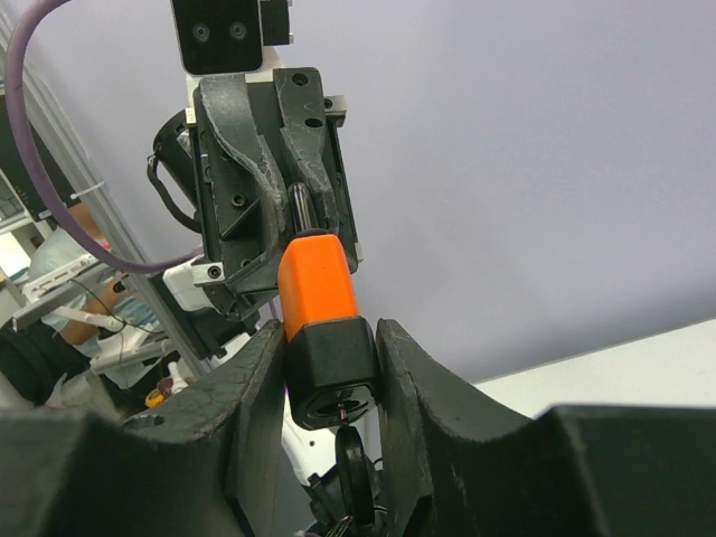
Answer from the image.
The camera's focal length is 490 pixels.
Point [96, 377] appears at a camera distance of 2394 millimeters.
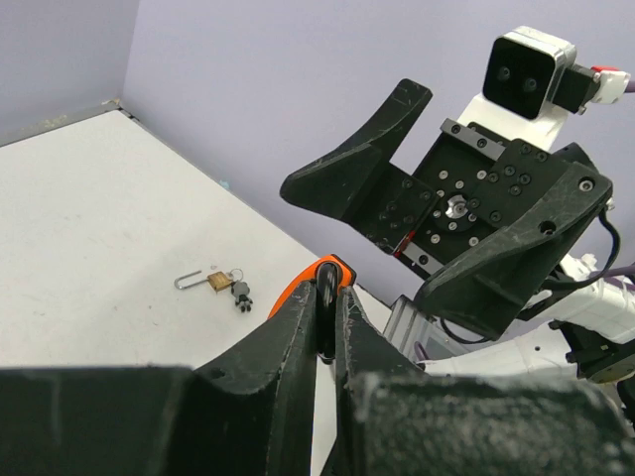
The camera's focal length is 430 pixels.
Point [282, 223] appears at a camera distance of 925 millimeters.
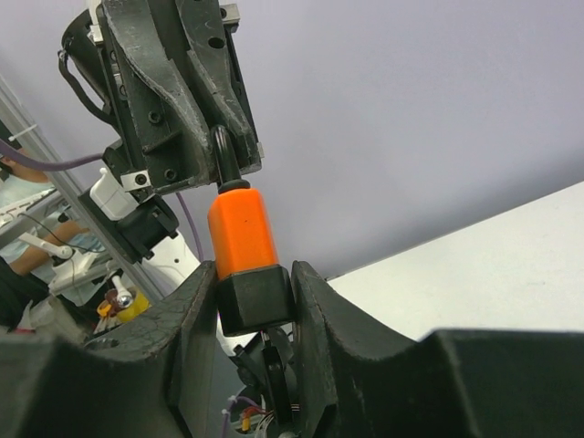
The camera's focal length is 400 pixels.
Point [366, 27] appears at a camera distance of 654 millimeters.
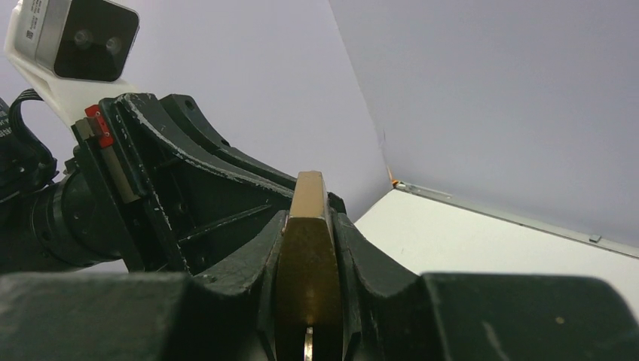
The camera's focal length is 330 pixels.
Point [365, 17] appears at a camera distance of 759 millimeters.
